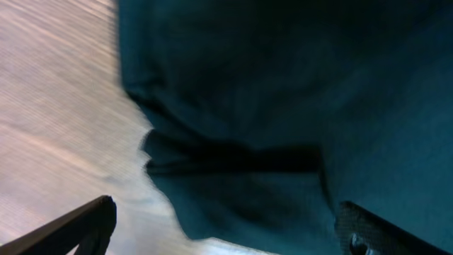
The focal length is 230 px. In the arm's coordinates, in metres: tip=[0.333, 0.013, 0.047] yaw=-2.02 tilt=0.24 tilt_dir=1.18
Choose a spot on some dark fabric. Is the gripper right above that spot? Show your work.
Dark fabric: at (274, 85)
Spot straight below the gripper: (247, 144)
Error right in the image ~ 0.013 m
Error up in the image ~ 0.038 m
Image right, in the arm's axes = (cos(yaw), sin(yaw)) = (cos(-2.02), sin(-2.02)) = (-0.434, -0.901)
Image up, in the arm's axes = (-sin(yaw), cos(yaw)) = (0.901, -0.434)
Move = error right * image right + error up * image up = 0.013 * (-0.434, -0.901) + 0.038 * (0.901, -0.434) = (0.029, -0.028) m
Goal = tip + move = (0.333, 0.013) + (0.029, -0.028) = (0.362, -0.015) m
Distance to move = sqrt(0.029**2 + (-0.028)**2) = 0.040 m
Lined up (within 0.02 m)? 0.040 >= 0.02, so no
